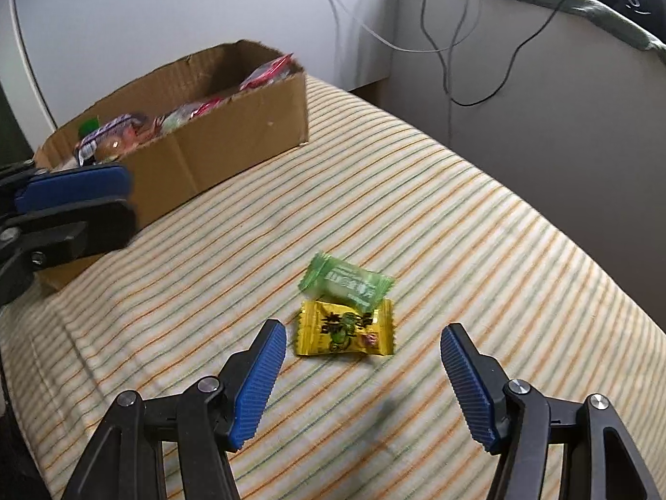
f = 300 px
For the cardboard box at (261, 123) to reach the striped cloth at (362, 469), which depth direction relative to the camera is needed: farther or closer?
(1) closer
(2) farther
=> (1)
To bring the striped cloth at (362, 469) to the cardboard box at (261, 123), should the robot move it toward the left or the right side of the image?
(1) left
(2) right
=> (1)
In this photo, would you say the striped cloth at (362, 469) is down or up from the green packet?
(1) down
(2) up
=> (1)
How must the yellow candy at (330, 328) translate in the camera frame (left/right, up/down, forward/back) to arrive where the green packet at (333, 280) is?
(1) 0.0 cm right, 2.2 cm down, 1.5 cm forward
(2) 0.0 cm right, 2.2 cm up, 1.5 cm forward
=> (2)
